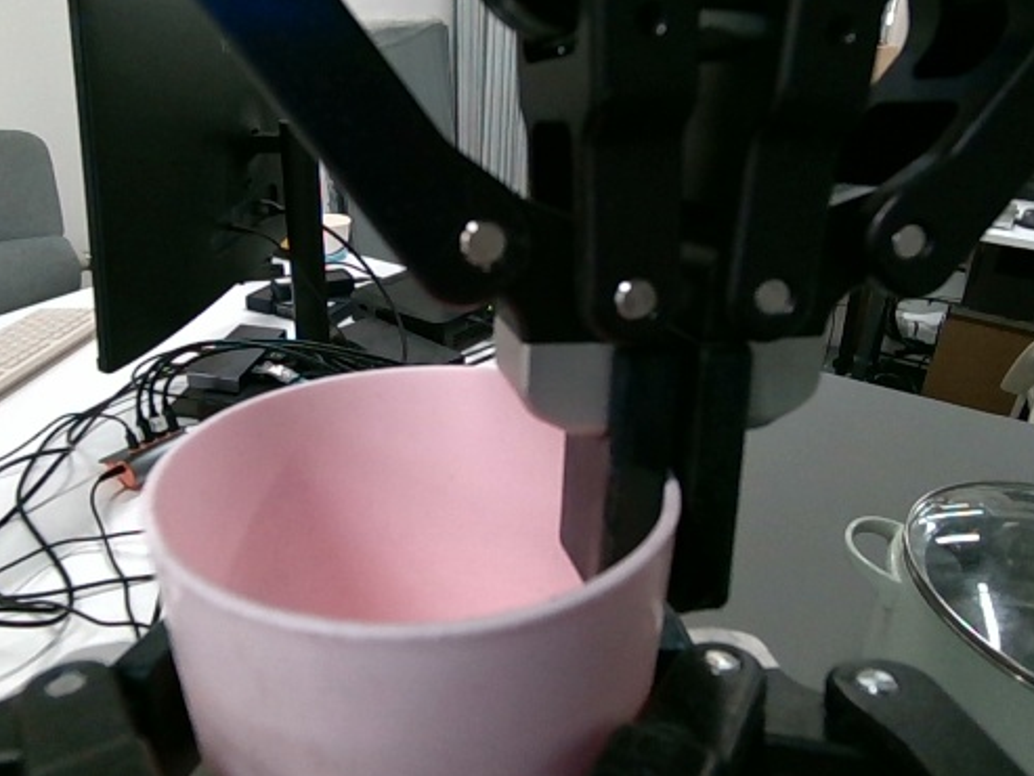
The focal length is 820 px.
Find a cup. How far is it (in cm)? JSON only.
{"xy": [378, 636], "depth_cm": 8.8}
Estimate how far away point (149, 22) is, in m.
0.690
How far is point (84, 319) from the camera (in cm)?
114.2
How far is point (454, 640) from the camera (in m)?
0.089
